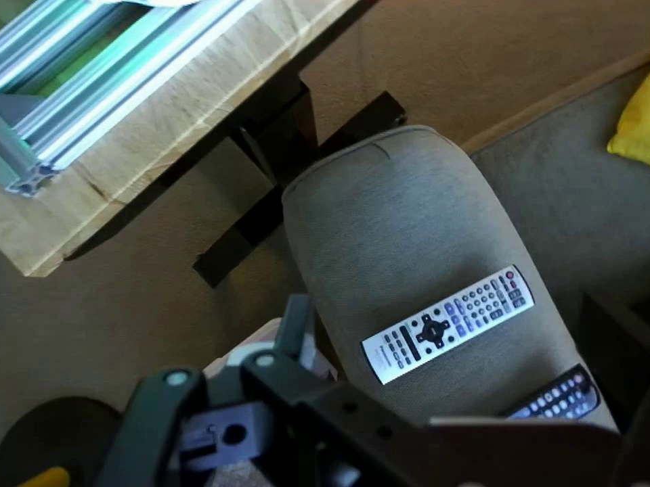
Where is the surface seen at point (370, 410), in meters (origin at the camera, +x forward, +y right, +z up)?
(0.089, 0.008, -0.030)

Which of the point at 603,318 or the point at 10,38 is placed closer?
the point at 603,318

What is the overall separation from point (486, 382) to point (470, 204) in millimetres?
206

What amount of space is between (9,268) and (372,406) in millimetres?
1520

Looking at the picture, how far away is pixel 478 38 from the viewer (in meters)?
1.346

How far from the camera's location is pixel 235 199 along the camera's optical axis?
1.338 metres

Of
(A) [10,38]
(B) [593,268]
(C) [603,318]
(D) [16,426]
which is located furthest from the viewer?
(D) [16,426]

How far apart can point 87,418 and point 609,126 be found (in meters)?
1.361

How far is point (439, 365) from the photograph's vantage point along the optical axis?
0.546 metres

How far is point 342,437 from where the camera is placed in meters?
0.084

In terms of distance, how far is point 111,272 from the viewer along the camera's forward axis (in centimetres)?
134.7

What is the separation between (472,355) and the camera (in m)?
0.543

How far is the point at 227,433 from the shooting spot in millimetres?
114

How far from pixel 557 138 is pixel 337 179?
0.485 m

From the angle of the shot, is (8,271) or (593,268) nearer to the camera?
(593,268)

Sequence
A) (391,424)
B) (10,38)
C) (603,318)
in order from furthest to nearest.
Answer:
(10,38), (603,318), (391,424)

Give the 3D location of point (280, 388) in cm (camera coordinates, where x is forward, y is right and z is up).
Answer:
(10.4, -0.9, -3.0)

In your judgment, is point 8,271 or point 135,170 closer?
point 135,170

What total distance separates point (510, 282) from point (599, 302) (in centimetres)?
42.5

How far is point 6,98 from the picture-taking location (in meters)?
0.456

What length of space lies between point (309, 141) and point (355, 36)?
617 mm

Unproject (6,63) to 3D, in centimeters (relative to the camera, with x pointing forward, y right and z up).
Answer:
(45.9, -28.0, 15.9)

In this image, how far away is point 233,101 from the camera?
0.504 m
